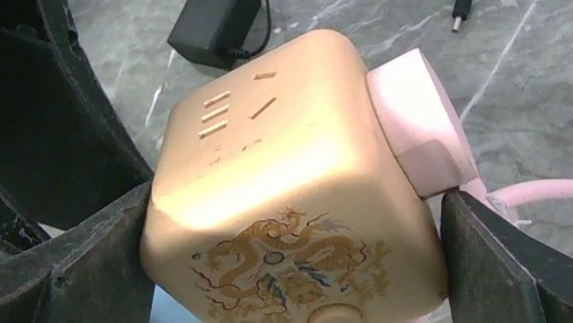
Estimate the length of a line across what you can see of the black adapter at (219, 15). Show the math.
Real size ~ 4.1 cm
Edges: (182, 10), (252, 21)
Size in pixels = sqrt((252 - 182)**2 + (21 - 10)**2) = 71 px
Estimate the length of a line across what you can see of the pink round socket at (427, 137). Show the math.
Real size ~ 3.4 cm
Edges: (391, 61), (450, 187)
Size in pixels = sqrt((450 - 391)**2 + (187 - 61)**2) = 139 px
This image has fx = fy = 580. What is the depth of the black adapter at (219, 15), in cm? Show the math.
Depth = focal length * real size / size in pixels = 580 * 4.1 / 71 = 33.5 cm
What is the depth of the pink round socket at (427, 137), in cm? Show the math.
Depth = focal length * real size / size in pixels = 580 * 3.4 / 139 = 14.2 cm
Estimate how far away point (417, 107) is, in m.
0.132
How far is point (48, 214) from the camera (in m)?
0.192
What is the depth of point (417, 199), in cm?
13.1
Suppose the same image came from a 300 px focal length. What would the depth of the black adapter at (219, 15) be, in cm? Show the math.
Depth = focal length * real size / size in pixels = 300 * 4.1 / 71 = 17.3 cm
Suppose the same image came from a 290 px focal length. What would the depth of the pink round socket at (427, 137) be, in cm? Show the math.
Depth = focal length * real size / size in pixels = 290 * 3.4 / 139 = 7.1 cm
